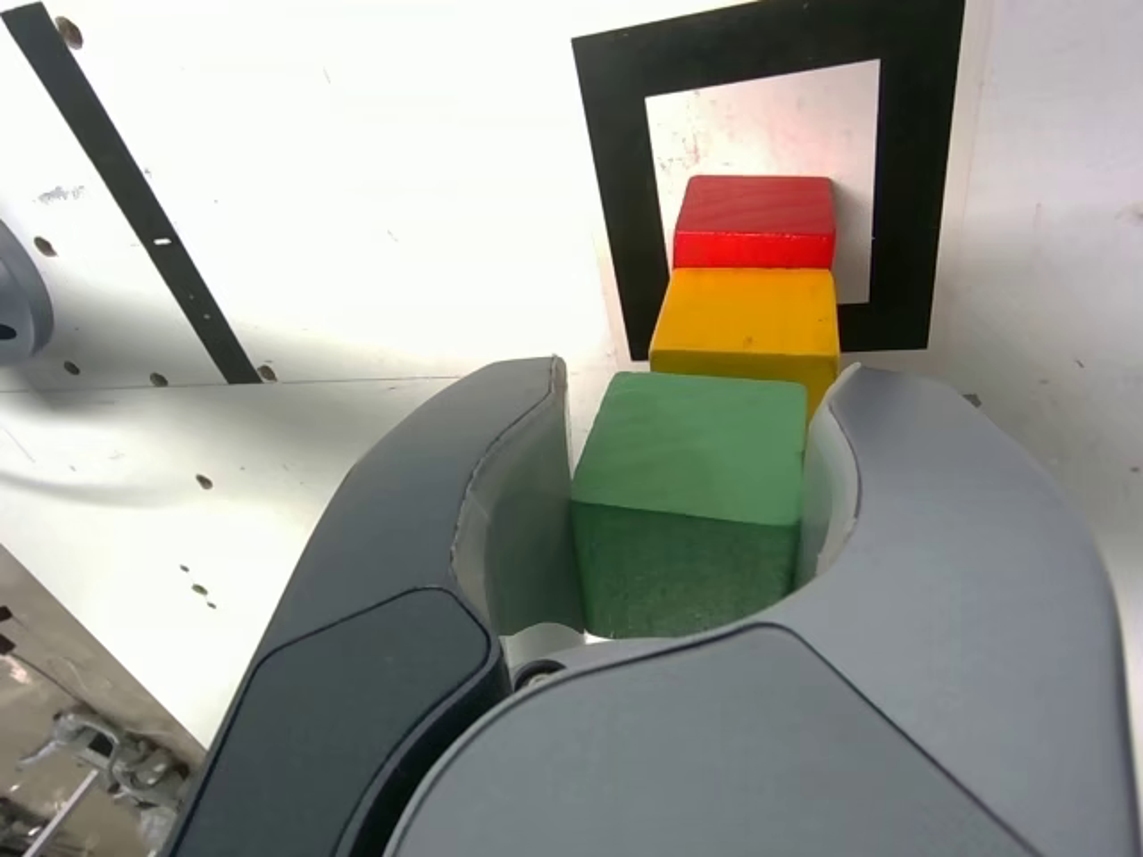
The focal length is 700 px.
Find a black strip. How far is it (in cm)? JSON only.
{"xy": [204, 316], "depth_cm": 29.4}
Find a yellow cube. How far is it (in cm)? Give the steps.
Position in the image: (733, 322)
Edges: (665, 300), (837, 347)
Size in pixels = √((837 - 665)² + (347 - 300)²) = 178 px
Actual size ≈ 4.2 cm
Depth = focal length · actual size / size in pixels = 700 · 4.2 / 178 = 16.5 cm
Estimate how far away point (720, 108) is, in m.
0.19
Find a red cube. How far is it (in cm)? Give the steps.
Position in the image: (740, 222)
Edges: (677, 221), (833, 223)
Size in pixels = √((833 - 677)² + (223 - 221)²) = 156 px
Actual size ≈ 3.9 cm
Depth = focal length · actual size / size in pixels = 700 · 3.9 / 156 = 17.5 cm
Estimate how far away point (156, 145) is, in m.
0.25
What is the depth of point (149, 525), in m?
0.41
